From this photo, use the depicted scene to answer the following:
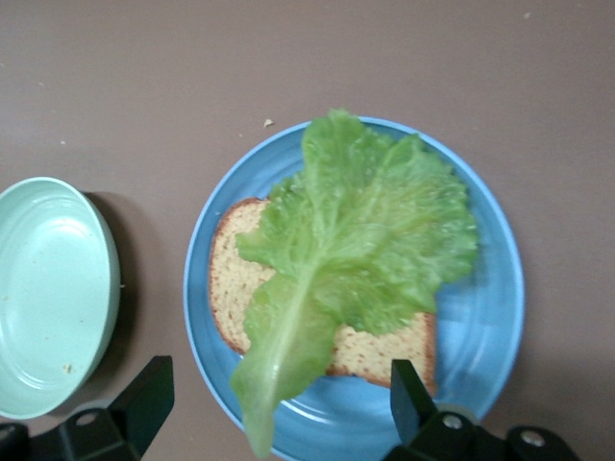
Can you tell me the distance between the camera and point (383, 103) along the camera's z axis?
9.52 inches

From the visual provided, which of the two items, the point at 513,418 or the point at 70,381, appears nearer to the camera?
the point at 513,418

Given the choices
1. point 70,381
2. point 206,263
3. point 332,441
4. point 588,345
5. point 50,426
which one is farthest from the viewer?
point 50,426

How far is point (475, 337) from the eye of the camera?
0.195 meters

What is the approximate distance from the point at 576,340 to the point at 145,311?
0.939 feet

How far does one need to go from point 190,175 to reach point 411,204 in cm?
18.2

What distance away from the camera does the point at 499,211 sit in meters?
0.183

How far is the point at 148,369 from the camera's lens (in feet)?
0.445

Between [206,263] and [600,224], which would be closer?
[600,224]

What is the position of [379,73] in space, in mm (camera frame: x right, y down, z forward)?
(46, -106, 246)

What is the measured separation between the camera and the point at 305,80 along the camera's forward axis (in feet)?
0.877

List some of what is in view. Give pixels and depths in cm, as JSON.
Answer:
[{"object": "square brown bread slice", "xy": [231, 287], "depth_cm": 23.0}]

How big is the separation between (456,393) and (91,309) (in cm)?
28.4

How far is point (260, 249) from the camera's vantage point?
20.7 centimetres

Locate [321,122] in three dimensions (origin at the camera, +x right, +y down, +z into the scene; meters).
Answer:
(0.006, -0.062, 0.209)

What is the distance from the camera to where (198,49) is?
12.31 inches

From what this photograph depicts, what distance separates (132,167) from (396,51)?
0.236 meters

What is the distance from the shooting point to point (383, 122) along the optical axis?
0.205 metres
